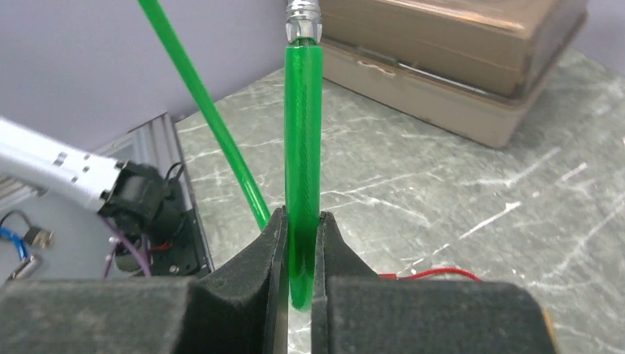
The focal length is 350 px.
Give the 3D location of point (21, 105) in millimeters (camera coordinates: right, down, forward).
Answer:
(-530, -131, 646)

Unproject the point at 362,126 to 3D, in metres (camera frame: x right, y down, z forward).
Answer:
(0.089, -0.090, 0.620)

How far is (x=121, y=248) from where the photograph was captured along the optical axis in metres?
0.594

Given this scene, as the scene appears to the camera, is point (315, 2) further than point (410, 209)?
No

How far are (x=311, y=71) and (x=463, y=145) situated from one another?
499mm

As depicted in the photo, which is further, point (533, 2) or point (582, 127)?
point (582, 127)

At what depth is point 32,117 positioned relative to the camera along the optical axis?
2.191ft

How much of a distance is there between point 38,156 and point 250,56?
0.450 m

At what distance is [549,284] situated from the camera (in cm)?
41.4

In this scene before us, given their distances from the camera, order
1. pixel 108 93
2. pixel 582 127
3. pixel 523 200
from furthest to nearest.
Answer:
pixel 108 93 > pixel 582 127 > pixel 523 200

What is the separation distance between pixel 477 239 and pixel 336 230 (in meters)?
0.416

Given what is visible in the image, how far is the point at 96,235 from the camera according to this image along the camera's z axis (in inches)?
25.29

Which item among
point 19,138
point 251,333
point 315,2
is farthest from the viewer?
point 19,138

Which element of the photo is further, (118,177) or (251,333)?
(118,177)

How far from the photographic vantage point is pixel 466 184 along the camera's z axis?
0.511m

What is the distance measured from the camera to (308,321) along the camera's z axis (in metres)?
0.467

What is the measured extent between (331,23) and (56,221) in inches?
24.90

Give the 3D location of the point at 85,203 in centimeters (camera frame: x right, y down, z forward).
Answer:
(-29.5, 3.4, 46.2)

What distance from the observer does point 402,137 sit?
58.6cm

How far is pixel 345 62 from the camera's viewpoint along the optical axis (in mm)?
600

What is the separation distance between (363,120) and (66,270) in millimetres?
578

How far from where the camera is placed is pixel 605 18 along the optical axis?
1.711 ft

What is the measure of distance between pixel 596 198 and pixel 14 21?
891 mm
